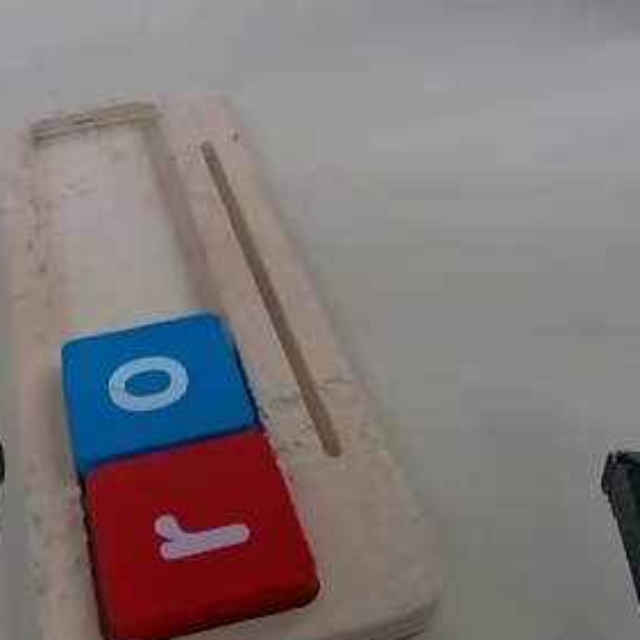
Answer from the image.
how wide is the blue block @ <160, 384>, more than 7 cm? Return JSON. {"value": false}
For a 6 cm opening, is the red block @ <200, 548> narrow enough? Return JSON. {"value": true}
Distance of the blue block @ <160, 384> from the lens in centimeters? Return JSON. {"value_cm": 16.1}
